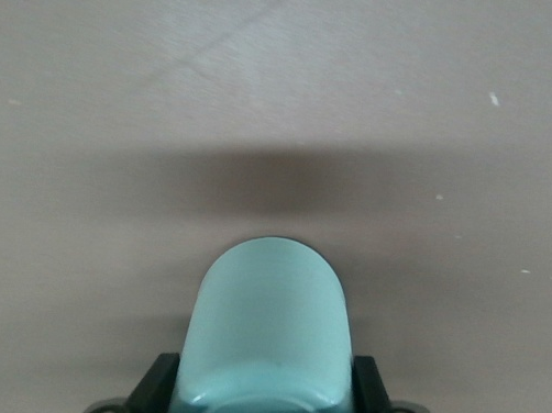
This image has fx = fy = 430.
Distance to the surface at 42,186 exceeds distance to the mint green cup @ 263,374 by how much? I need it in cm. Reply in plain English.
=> 7.0 centimetres, approximately.
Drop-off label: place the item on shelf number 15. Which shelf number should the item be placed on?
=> Shelf 15
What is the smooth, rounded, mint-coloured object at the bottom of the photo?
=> It looks like a cup
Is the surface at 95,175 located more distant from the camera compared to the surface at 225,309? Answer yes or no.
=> yes
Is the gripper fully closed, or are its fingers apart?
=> Fingers apart
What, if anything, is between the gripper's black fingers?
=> A smooth, rounded mint green object that looks like a cup is between the fingers.
